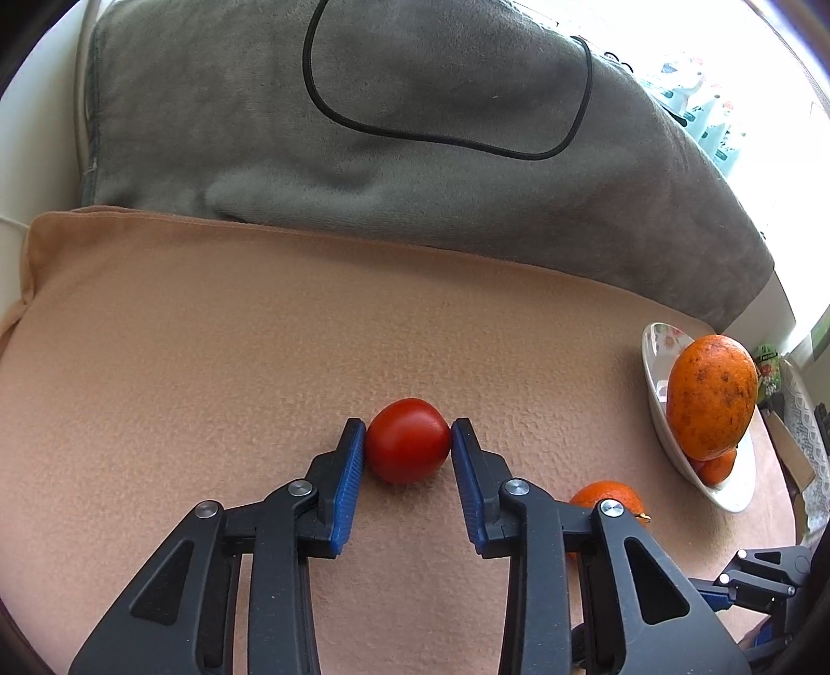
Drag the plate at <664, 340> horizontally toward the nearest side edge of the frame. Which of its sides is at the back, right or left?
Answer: left
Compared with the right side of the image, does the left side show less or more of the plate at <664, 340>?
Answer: less
